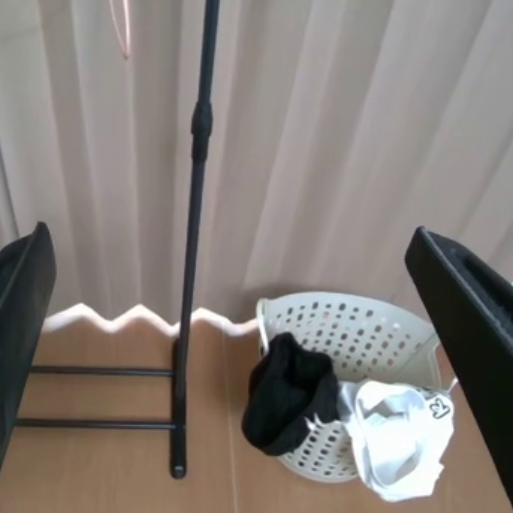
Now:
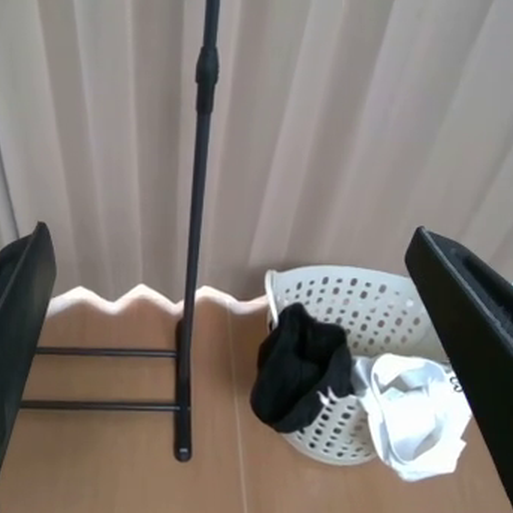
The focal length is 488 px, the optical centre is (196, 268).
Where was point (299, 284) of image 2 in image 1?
[290, 310]
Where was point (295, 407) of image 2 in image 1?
[283, 432]
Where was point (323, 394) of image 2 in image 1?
[310, 419]
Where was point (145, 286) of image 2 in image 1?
[143, 306]
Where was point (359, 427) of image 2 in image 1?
[345, 449]
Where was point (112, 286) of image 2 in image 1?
[111, 303]
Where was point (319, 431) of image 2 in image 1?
[307, 451]
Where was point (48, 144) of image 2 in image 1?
[52, 174]
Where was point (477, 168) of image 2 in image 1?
[462, 199]
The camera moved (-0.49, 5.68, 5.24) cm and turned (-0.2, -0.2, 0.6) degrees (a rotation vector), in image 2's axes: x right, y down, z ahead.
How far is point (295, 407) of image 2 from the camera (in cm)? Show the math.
Same point in image 1: (283, 432)
Lens distortion: small
With the camera's turn undone = (283, 432) rotated by (0.2, 0.2, -0.6) degrees = (286, 429)
Disparity in y = 429 − 407 = 22 px
Pixels from centre = 429 − 268 = 161 px
Depth = (focal length × move down − pixels from centre × move ahead) / disparity = (488 × 5.68 − 161 × 5.24) / 22 = (2771.84 − 843.64) / 22 = 1928.2 / 22 = 87.6 cm
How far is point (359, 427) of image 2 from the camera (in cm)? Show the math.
Same point in image 1: (345, 449)
Lens distortion: small
With the camera's turn undone = (345, 449) rotated by (0.2, 0.2, -0.6) degrees = (349, 446)
Disparity in y = 446 − 427 = 19 px
Pixels from centre = 446 − 268 = 178 px
Depth = (focal length × move down − pixels from centre × move ahead) / disparity = (488 × 5.68 − 178 × 5.24) / 19 = (2771.84 − 932.72) / 19 = 1839.12 / 19 = 96.8 cm
